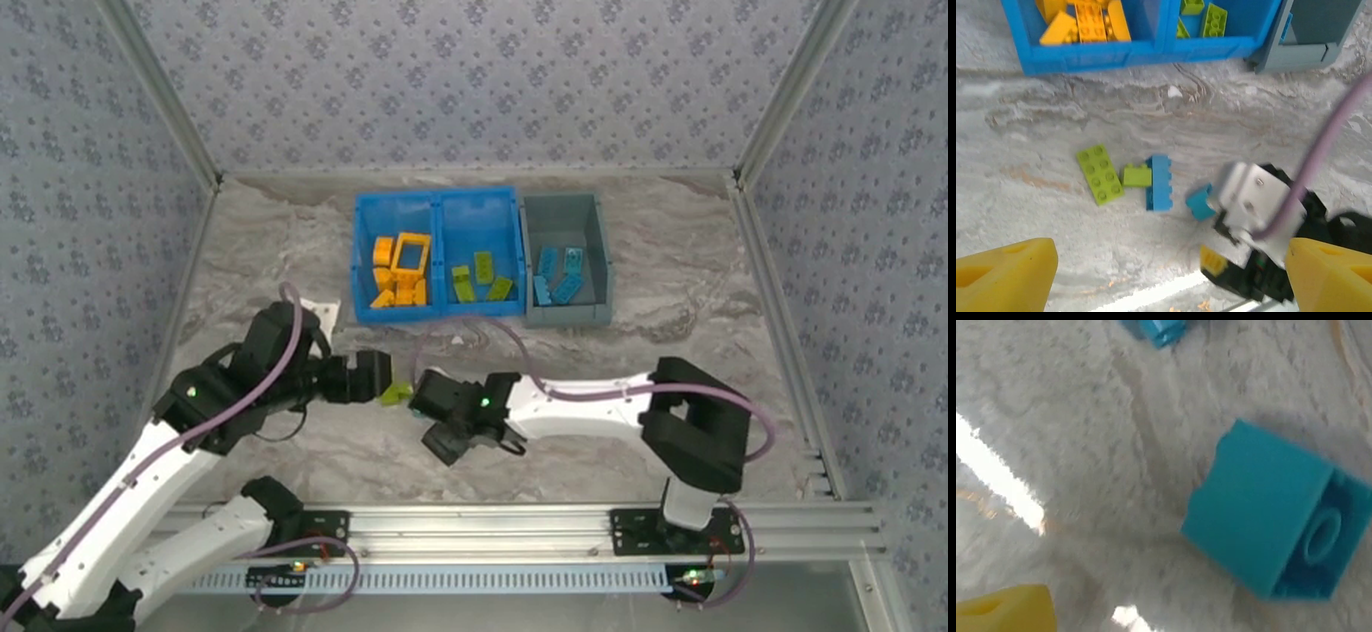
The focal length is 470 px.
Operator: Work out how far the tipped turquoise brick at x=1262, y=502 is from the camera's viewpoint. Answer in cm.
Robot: 10.1 cm
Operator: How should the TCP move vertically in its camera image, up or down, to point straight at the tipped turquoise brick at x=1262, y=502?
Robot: up
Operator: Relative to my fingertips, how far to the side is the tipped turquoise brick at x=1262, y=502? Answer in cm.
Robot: right 0.6 cm
